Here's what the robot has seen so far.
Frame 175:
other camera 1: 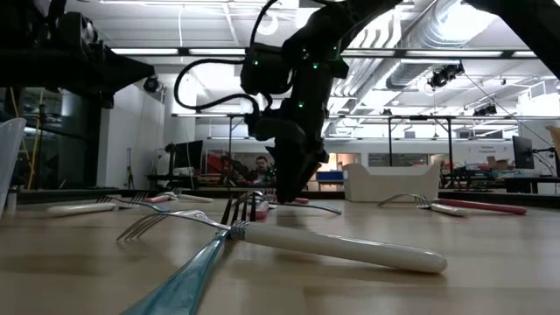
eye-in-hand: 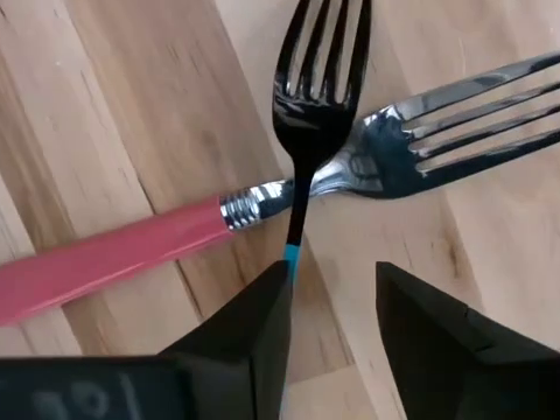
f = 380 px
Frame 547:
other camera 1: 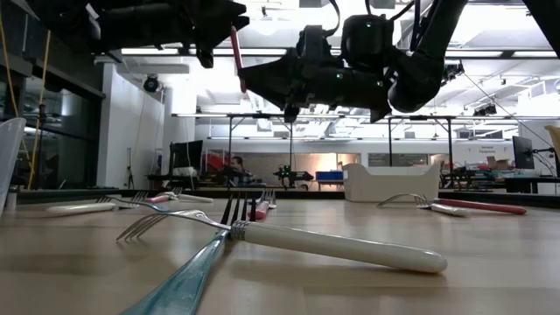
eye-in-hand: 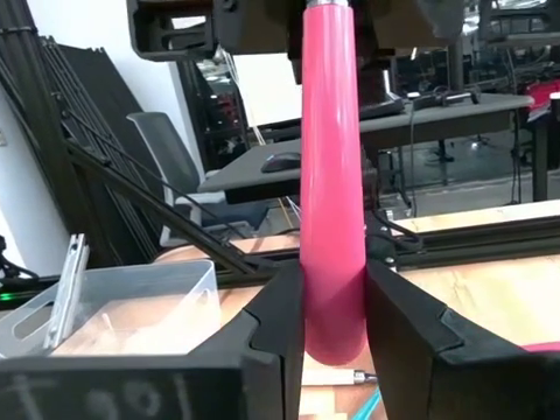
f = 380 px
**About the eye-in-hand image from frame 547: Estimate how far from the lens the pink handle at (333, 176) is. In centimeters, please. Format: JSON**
{"estimate_cm": 9.8}

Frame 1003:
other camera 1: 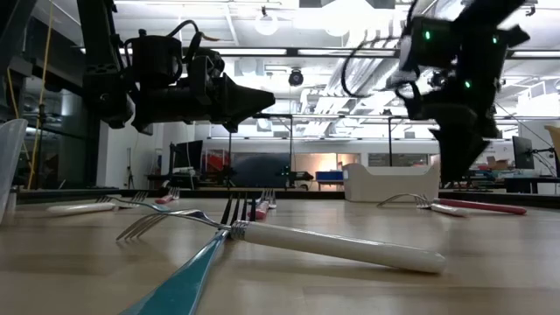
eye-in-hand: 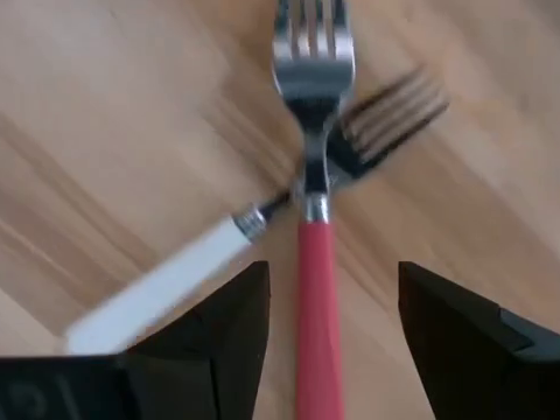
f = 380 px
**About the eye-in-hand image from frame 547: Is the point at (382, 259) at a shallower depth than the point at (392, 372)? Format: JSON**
{"estimate": false}

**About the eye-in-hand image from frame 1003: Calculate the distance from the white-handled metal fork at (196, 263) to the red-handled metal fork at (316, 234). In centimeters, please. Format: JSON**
{"estimate_cm": 4.7}

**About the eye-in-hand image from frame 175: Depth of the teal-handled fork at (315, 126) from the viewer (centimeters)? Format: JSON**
{"estimate_cm": 11.0}

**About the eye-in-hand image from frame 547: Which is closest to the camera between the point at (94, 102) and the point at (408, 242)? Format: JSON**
{"estimate": "point at (408, 242)"}

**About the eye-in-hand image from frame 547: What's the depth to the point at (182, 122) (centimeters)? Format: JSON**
{"estimate_cm": 335.5}

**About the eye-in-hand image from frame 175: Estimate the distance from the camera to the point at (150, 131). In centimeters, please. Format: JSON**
{"estimate_cm": 11.9}

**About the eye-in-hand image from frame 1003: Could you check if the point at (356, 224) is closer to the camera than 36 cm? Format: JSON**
{"estimate": true}

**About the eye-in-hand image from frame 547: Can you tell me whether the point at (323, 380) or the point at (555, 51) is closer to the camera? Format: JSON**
{"estimate": "point at (323, 380)"}

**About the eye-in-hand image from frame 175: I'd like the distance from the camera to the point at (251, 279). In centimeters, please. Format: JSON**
{"estimate_cm": 12.1}

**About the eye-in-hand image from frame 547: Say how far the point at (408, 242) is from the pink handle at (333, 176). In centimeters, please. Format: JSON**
{"estimate_cm": 43.2}

